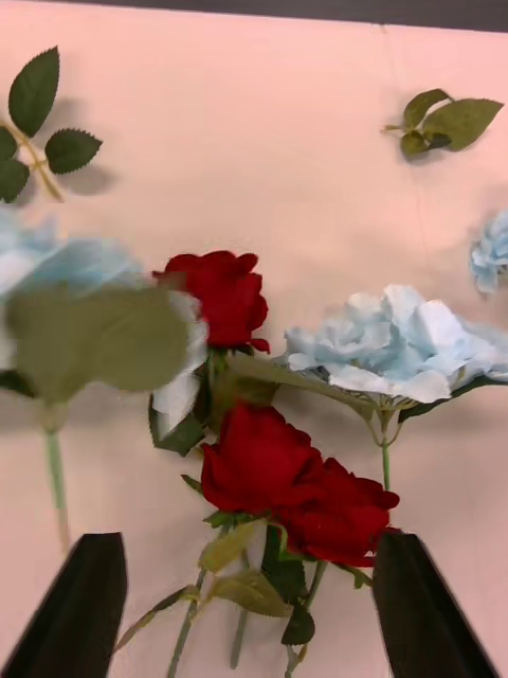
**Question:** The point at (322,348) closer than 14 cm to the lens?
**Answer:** No

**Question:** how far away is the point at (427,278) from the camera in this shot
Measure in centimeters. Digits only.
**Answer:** 38.0

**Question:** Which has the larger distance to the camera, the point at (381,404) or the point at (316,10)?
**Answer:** point at (316,10)

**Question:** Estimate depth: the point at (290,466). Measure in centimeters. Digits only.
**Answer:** 26.3

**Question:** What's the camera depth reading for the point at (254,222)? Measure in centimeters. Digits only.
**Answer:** 34.0

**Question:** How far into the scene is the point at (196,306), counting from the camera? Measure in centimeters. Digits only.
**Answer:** 25.7

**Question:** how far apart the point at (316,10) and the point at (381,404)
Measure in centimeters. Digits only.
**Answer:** 35.1

